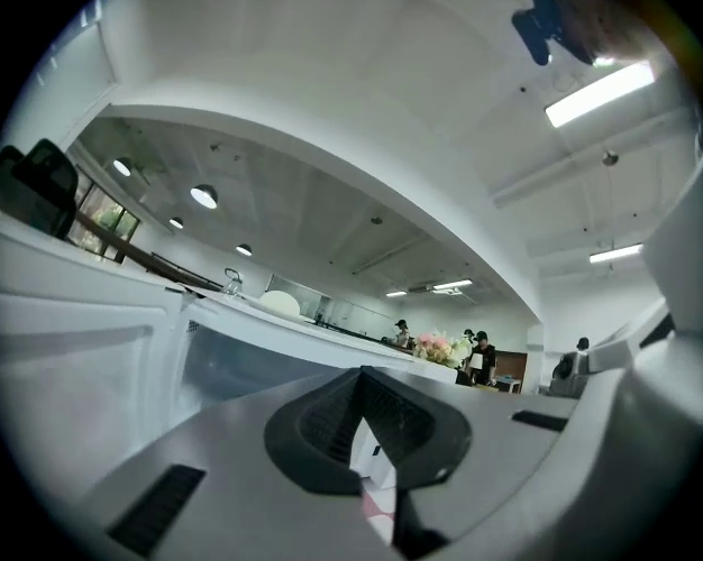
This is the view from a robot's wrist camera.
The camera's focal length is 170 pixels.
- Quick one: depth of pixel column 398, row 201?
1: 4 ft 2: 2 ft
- 1
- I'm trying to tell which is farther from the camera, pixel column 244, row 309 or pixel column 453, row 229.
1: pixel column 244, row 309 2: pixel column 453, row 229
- 2
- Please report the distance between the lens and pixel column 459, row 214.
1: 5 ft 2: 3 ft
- 1
